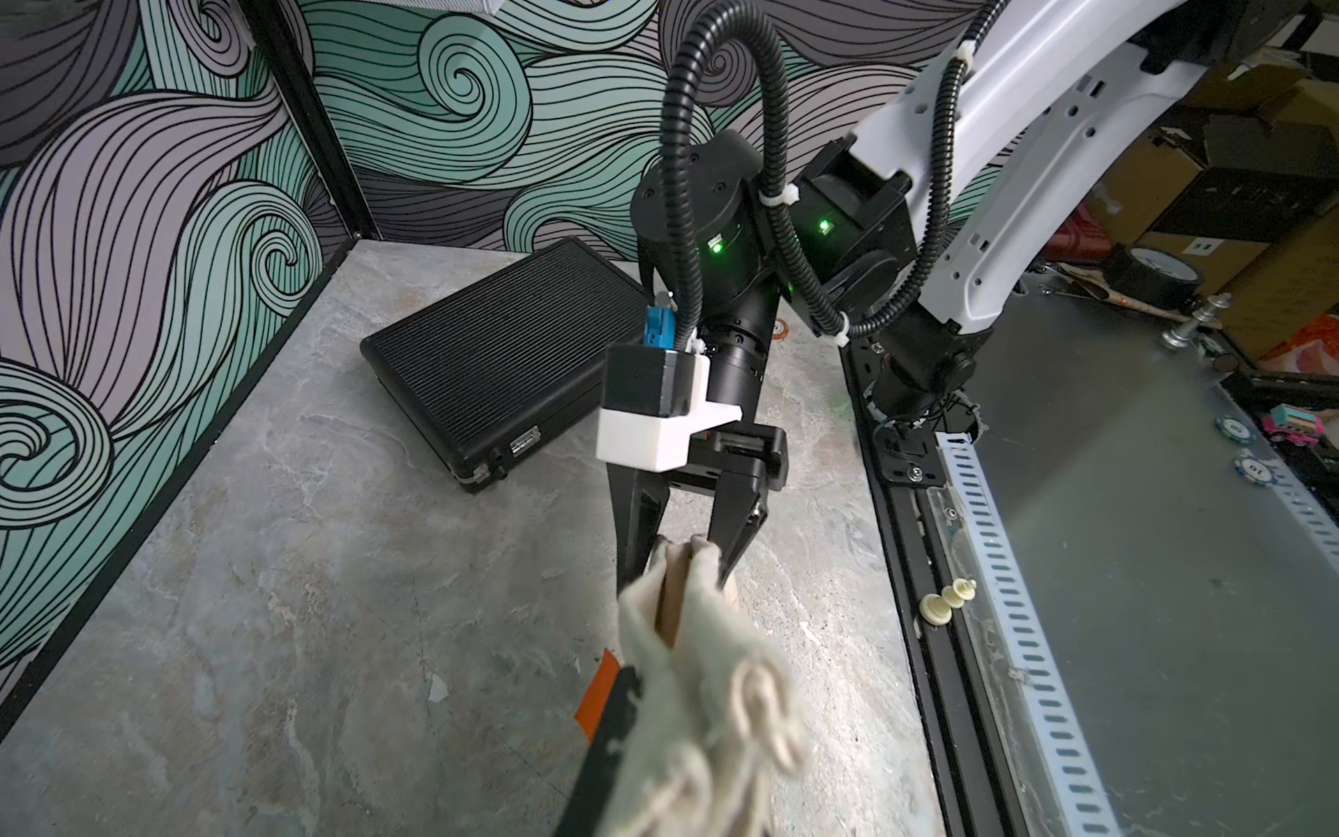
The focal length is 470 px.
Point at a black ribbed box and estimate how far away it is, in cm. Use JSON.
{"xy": [490, 364], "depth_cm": 49.9}
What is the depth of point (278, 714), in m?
0.368
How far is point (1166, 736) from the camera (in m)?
0.380
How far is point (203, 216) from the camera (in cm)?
51.6
